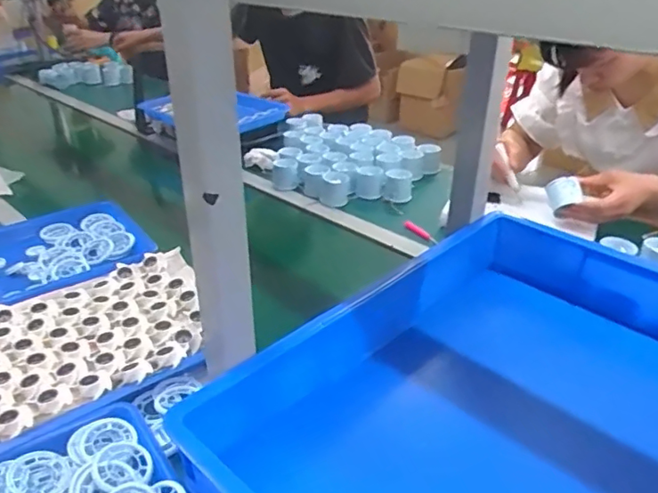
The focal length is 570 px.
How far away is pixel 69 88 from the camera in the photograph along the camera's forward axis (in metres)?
2.174

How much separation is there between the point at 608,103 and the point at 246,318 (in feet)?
2.787

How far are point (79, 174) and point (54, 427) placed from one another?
6.336 feet

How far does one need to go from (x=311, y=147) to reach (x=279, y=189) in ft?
0.533

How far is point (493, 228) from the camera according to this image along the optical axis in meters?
0.873

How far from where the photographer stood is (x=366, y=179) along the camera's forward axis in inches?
45.85

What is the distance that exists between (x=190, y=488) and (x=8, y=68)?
2.393 meters

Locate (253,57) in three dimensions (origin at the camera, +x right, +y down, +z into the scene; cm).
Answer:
(-27.1, -67.6, 202.2)

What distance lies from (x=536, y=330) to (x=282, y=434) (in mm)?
416

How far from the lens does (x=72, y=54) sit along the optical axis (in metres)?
2.251

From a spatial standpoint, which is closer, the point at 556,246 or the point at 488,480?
the point at 488,480

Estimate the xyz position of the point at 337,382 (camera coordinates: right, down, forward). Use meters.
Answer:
(0.009, 0.162, 0.679)

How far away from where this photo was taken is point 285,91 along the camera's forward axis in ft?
5.589

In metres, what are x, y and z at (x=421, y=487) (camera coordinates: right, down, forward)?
(0.093, 0.244, 0.581)

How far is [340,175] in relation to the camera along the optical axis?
1.175m

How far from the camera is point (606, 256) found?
804 millimetres

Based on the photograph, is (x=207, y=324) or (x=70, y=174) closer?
(x=207, y=324)

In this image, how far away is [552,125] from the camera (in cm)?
126.1

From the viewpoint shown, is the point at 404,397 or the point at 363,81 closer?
the point at 404,397

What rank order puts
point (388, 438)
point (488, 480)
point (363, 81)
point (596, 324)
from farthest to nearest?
1. point (363, 81)
2. point (596, 324)
3. point (388, 438)
4. point (488, 480)

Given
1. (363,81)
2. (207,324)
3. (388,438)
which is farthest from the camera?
(363,81)

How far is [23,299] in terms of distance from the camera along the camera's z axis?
824 millimetres

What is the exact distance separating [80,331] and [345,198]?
596 millimetres
